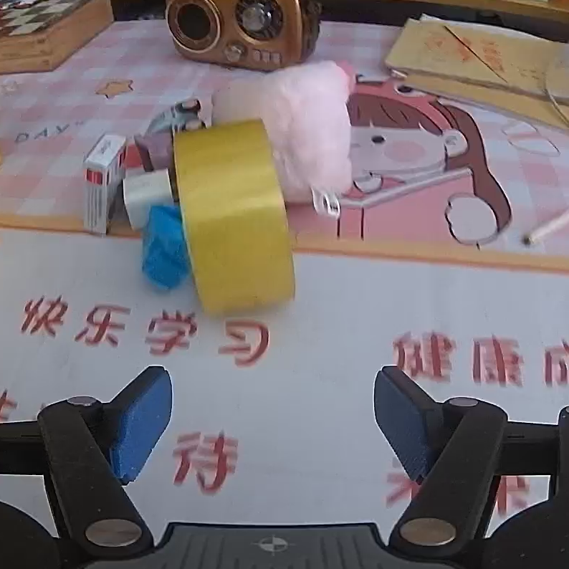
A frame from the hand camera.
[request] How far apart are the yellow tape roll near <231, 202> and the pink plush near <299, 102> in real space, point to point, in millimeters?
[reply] Roughly 88 millimeters in a straight line.
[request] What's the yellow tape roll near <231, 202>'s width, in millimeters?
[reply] 42 millimeters, roughly.
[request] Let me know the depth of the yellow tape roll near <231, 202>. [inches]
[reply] Looks like 8.7 inches.
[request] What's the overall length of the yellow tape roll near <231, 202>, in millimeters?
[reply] Looks like 85 millimeters.
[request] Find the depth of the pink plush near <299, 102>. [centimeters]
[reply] 27.8 centimeters or so.
